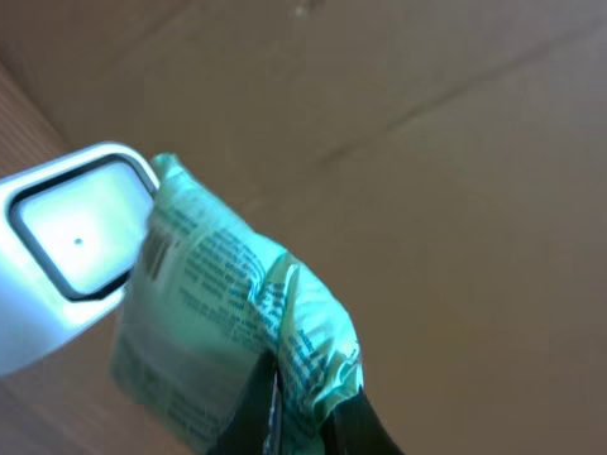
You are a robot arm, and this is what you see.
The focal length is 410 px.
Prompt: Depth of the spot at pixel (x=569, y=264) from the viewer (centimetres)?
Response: 31.9 centimetres

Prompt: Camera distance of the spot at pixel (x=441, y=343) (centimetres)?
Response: 37.2 centimetres

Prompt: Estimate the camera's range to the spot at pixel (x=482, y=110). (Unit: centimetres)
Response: 28.1 centimetres

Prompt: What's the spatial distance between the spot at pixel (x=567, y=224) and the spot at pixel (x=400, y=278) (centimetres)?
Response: 13.2 centimetres

